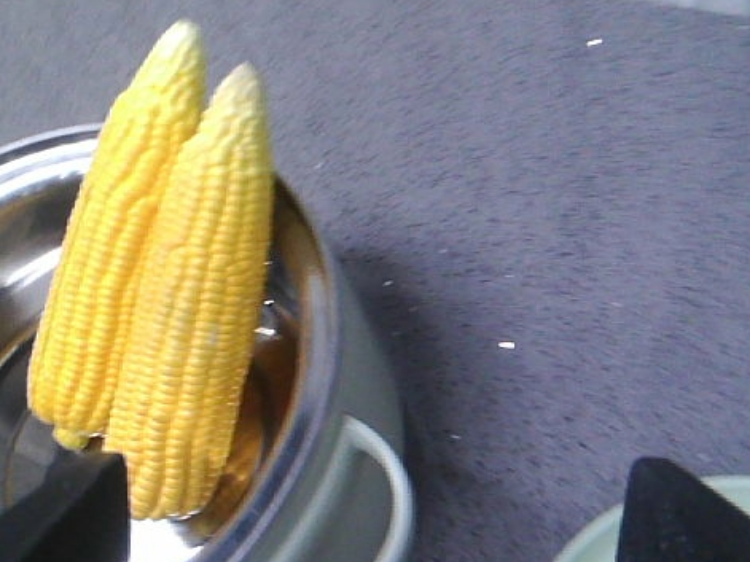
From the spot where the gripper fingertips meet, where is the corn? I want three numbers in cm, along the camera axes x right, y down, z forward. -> -12.3, -2.9, 20.0
